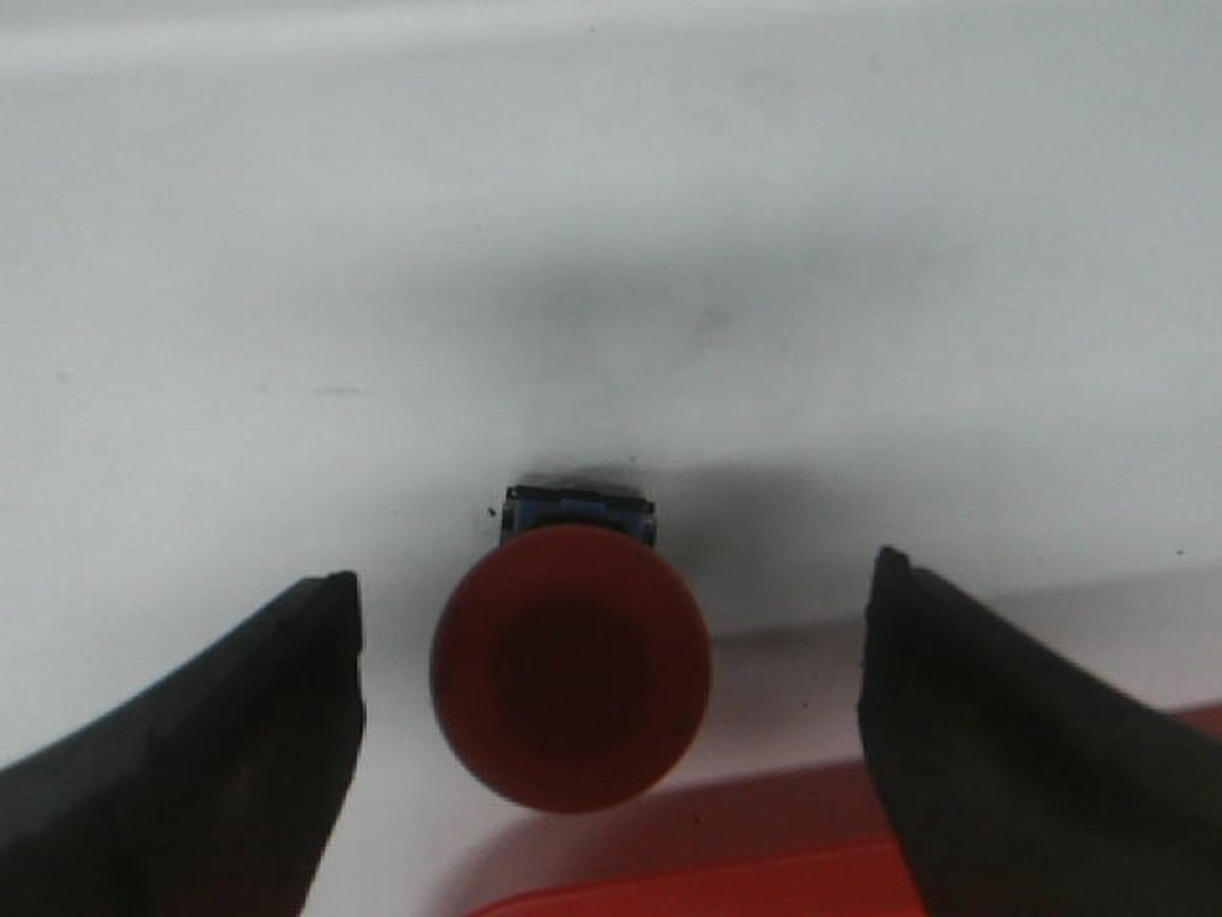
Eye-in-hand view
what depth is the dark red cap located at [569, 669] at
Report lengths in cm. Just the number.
12.9
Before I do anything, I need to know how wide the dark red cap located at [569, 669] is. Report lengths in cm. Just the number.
3.9
